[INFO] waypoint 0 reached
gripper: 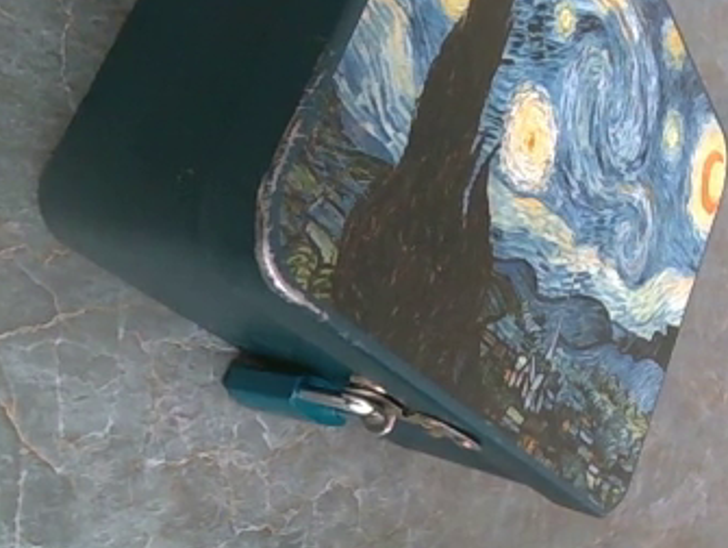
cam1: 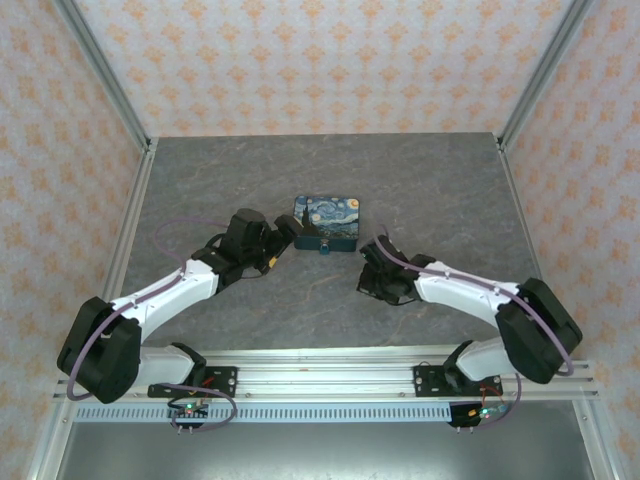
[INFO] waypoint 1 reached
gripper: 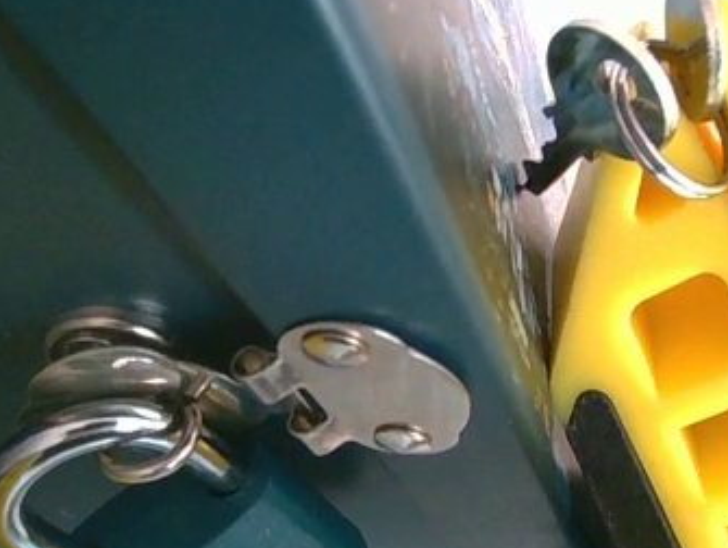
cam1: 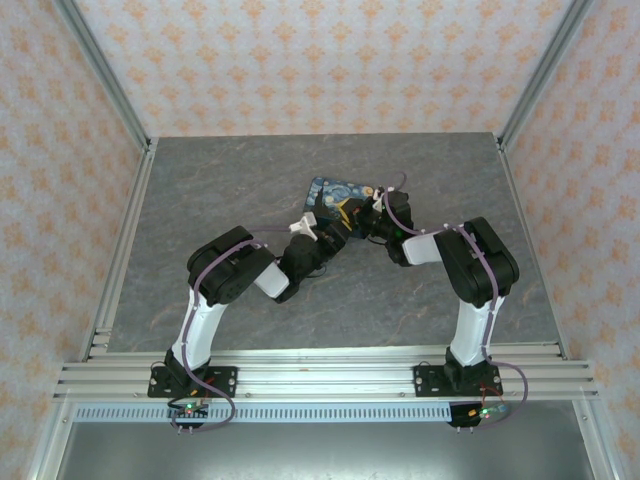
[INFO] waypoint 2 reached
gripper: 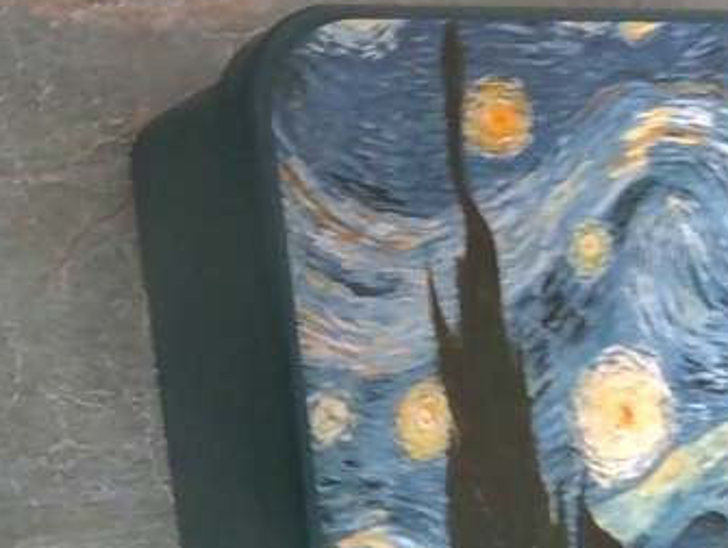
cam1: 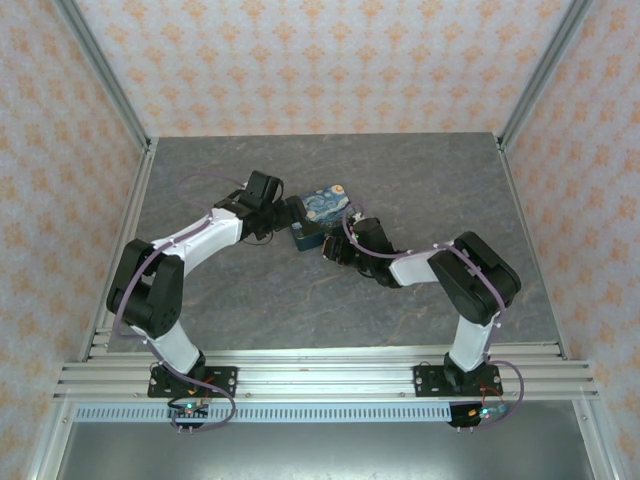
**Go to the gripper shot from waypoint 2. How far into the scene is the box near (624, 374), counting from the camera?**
15 cm

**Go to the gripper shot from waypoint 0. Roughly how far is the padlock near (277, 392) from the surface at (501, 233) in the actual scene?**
7 cm

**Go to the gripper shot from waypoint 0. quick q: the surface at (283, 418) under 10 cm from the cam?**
no

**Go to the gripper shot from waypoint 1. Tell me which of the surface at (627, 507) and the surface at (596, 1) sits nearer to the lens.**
the surface at (627, 507)

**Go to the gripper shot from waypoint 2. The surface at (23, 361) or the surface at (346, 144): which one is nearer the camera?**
the surface at (346, 144)

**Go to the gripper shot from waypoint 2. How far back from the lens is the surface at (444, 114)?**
13 cm

